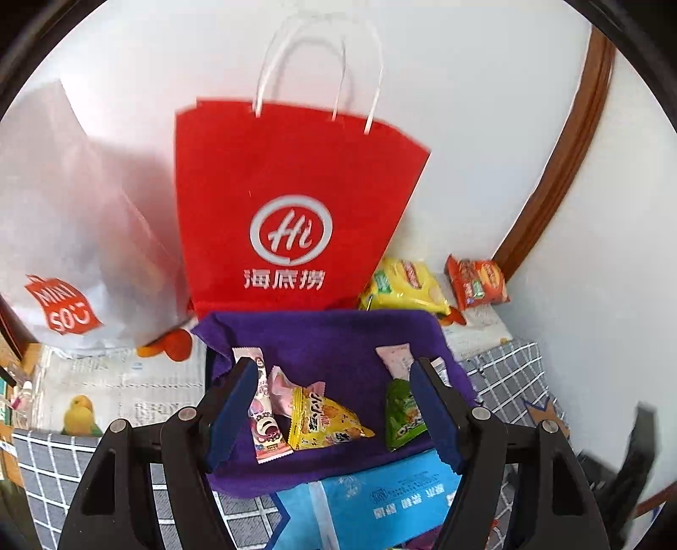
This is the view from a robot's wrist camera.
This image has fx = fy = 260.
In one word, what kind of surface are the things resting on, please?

Table

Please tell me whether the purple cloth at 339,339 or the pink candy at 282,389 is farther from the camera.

Looks like the purple cloth.

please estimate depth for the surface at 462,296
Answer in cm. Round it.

50 cm, roughly.

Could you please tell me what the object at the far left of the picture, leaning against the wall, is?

It is a white plastic bag with an orange-red logo on it.

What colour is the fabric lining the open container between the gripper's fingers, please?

The fabric is purple.

